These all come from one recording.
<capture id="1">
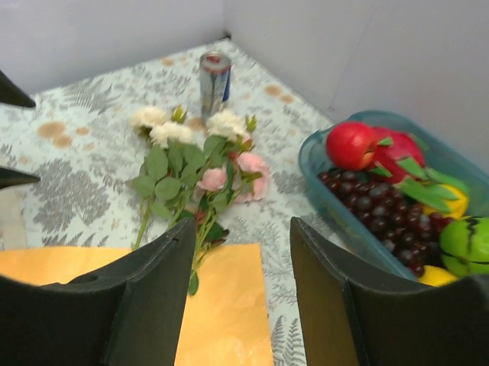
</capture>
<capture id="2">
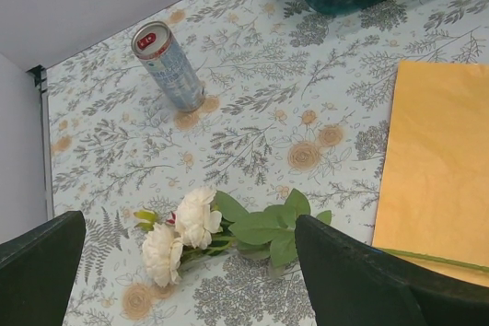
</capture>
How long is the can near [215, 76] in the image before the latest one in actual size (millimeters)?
100 millimetres
